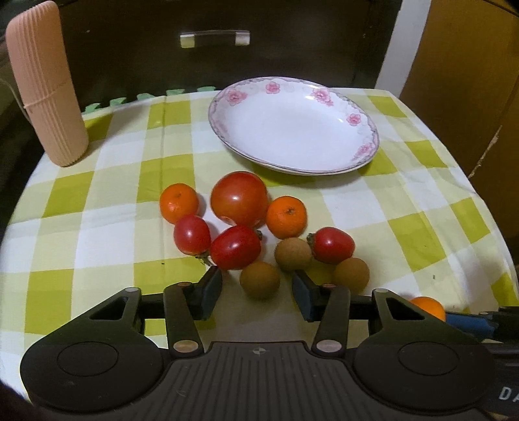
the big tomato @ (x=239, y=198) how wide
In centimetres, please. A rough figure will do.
4 centimetres or so.
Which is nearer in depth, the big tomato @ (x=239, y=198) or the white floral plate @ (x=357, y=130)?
The big tomato.
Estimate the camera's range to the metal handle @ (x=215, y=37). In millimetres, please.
That's 243 millimetres.
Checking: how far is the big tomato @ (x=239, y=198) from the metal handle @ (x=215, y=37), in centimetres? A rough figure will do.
Approximately 24 centimetres.
